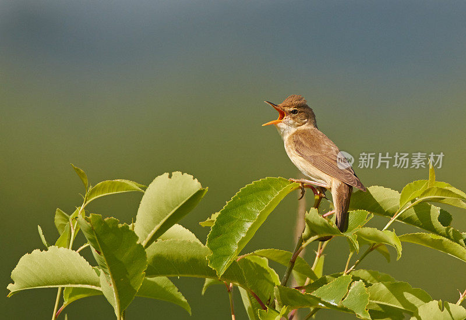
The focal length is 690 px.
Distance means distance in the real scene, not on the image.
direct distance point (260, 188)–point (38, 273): 9 centimeters
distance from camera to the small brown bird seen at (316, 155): 50 centimeters
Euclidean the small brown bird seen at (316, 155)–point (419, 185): 21 centimeters
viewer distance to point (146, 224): 26 centimeters
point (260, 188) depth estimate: 28 centimeters
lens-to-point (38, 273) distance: 27 centimeters
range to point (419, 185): 29 centimeters
